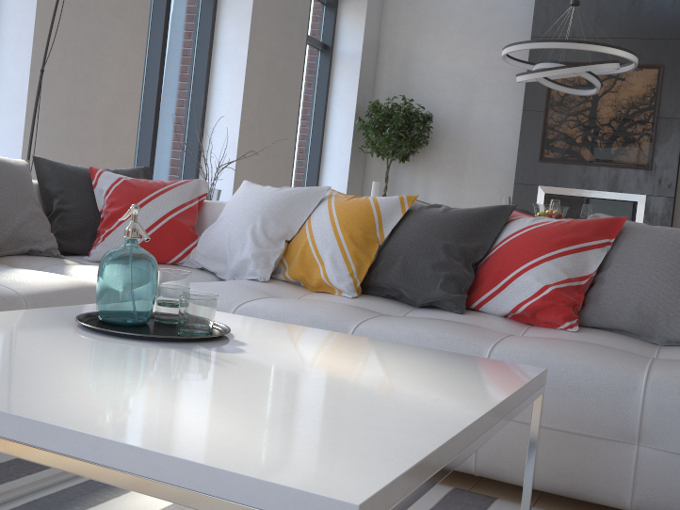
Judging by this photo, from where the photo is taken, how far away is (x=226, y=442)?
1.03m

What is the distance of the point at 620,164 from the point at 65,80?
5208 mm

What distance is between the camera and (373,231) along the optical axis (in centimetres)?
317

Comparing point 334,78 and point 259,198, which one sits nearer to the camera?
point 259,198

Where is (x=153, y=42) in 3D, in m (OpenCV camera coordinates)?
(-1.42, -1.62, 6.32)

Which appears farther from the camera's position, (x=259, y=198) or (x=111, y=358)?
(x=259, y=198)

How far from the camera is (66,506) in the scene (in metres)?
1.90

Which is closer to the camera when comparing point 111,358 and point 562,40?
point 111,358

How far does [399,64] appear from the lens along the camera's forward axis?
914cm

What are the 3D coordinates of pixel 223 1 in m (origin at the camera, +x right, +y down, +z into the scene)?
(-0.96, -2.10, 6.86)

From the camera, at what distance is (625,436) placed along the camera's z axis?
215cm

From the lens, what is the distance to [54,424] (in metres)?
1.03

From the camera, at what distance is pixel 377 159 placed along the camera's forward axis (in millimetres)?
9258

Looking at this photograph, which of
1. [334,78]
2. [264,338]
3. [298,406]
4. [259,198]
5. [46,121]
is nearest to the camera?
[298,406]

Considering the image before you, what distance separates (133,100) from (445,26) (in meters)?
4.45

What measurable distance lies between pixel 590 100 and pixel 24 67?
5.36 metres

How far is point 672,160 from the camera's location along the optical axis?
304 inches

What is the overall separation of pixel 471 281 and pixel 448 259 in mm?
112

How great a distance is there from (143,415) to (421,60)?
8339 mm

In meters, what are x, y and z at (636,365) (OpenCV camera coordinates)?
(0.79, 0.30, 2.24)

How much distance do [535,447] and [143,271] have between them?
94 cm

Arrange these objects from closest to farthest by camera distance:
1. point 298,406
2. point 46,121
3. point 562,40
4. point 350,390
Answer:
point 298,406
point 350,390
point 46,121
point 562,40

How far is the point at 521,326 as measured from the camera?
2.80 m
